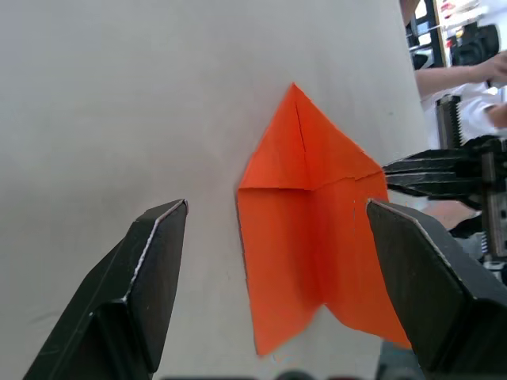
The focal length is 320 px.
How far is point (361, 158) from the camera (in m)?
0.169
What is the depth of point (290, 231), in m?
0.180
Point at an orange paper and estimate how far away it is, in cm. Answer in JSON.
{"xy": [309, 182], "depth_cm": 19.8}
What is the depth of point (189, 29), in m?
0.142
